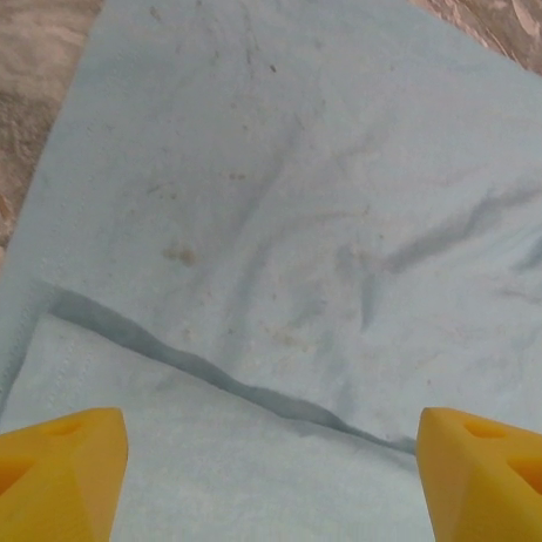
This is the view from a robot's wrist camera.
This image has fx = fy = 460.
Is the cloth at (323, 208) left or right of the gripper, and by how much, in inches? Approximately 1.0 inches right.
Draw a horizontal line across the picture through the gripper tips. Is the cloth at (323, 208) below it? No.
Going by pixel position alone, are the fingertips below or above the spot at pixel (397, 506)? In the photo, the fingertips are above the spot at pixel (397, 506).
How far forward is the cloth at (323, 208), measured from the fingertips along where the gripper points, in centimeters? It's 13.6 centimeters.
